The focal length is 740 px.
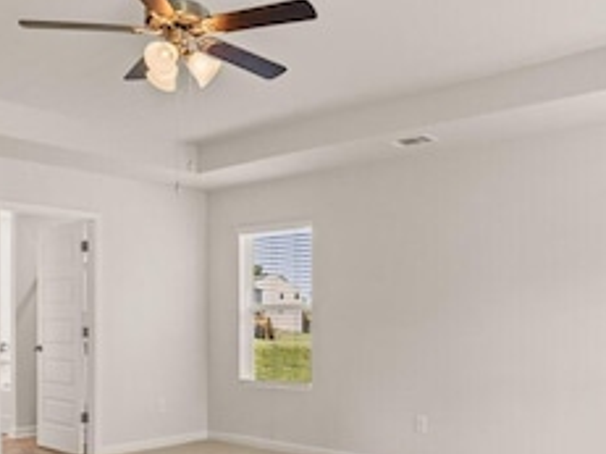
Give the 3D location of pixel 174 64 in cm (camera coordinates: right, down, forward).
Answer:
(-56, -69, 335)

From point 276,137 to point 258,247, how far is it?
4.70 ft

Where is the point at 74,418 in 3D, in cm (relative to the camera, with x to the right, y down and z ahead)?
(-200, 169, 639)

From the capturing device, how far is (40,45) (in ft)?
13.9

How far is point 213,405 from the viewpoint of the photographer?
7092 millimetres

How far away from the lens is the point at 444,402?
5.40 meters

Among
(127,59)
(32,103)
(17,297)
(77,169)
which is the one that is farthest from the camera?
(17,297)

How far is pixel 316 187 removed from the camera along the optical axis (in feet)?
21.1

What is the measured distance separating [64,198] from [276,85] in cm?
234

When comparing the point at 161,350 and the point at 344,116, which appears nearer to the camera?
the point at 344,116

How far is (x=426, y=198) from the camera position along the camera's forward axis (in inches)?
224

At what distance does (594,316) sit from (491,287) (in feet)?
2.51

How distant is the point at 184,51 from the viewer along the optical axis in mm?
3384

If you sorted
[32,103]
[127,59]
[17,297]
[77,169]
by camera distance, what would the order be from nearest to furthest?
[127,59] → [32,103] → [77,169] → [17,297]

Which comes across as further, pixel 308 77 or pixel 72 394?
pixel 72 394

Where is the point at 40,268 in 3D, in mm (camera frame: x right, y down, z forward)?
(-2481, 421, 7082)

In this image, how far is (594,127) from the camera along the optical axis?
15.8 feet

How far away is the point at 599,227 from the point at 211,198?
379 cm

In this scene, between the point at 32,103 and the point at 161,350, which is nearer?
the point at 32,103

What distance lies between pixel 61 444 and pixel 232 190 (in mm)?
2804

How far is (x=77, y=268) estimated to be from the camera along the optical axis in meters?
6.56

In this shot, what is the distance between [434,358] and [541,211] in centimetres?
134

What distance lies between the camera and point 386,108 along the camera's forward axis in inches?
204
